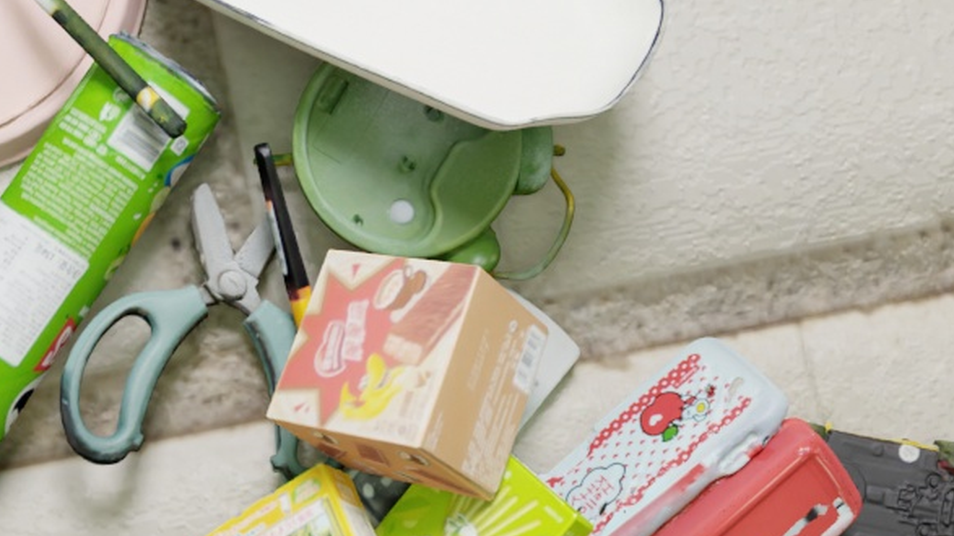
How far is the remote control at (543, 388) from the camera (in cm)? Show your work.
Edge pixels: (551, 317), (376, 519)
True span across the view ≈ 14.2 cm
Span in pixels = √((551 - 376)² + (519 - 317)²) = 267 px
Focal length ≈ 1490 px
Distance from the camera = focal length · true span / span in pixels = 1490 · 14.2 / 267 = 79.2 cm
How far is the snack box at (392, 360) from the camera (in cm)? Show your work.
Edge pixels: (298, 326), (527, 408)
True span across the view ≈ 12.0 cm
Span in pixels = √((527 - 298)² + (408 - 326)²) = 243 px
Distance from the camera = focal length · true span / span in pixels = 1490 · 12.0 / 243 = 73.6 cm
